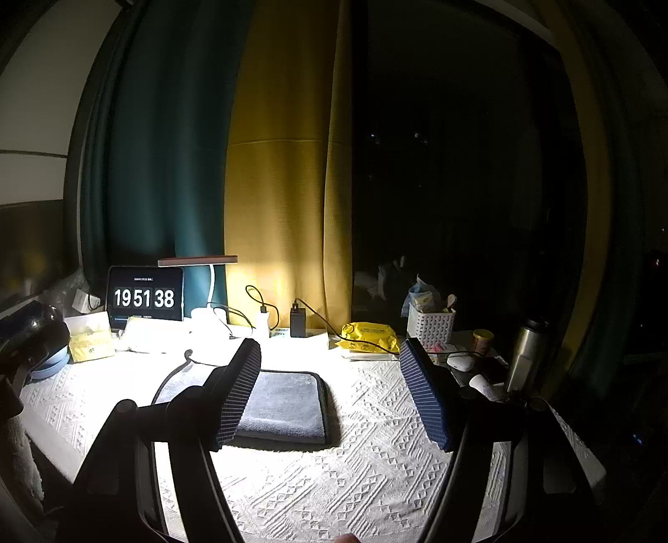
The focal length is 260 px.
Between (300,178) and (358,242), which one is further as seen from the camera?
(358,242)

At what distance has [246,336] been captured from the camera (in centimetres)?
63.8

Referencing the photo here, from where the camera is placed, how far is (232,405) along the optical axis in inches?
3.01

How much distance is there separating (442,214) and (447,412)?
26.96 inches

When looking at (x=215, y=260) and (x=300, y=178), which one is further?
(x=300, y=178)

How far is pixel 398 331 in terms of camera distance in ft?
2.322

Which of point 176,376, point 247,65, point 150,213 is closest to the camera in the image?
point 176,376

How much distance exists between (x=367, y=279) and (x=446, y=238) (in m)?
0.258

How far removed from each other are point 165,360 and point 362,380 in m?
0.442

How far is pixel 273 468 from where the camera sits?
272mm

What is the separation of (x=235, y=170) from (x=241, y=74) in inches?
10.71

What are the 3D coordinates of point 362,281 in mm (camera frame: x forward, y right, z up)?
(671, 82, -22)

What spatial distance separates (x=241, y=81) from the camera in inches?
19.28

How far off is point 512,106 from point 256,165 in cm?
91.7

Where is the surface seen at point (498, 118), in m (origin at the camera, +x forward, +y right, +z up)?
(0.622, 0.571, 0.525)

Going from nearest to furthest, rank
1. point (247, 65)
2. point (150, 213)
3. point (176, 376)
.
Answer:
point (176, 376) < point (247, 65) < point (150, 213)

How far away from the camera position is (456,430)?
0.062m

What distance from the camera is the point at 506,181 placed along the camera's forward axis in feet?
2.197

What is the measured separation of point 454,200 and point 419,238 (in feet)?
0.523

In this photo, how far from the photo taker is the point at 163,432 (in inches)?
2.26

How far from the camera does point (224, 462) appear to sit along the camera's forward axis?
0.871ft

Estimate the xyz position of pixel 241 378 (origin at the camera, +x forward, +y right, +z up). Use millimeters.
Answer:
(87, -34, -40)
